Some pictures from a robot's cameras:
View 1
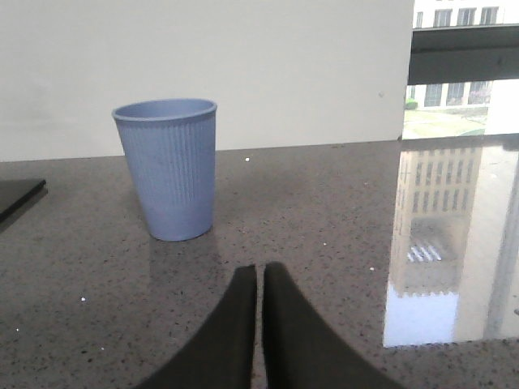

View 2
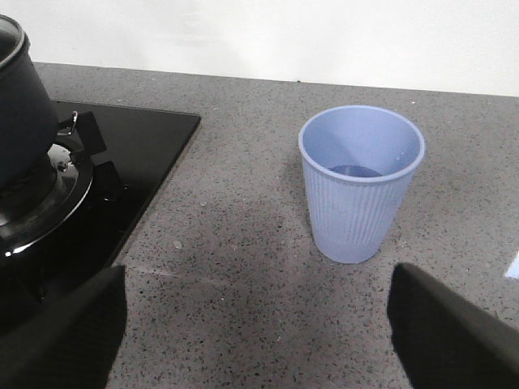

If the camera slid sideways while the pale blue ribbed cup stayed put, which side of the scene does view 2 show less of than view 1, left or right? right
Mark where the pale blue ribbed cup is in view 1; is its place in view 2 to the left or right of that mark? right
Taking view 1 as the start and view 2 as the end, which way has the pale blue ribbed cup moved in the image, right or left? right
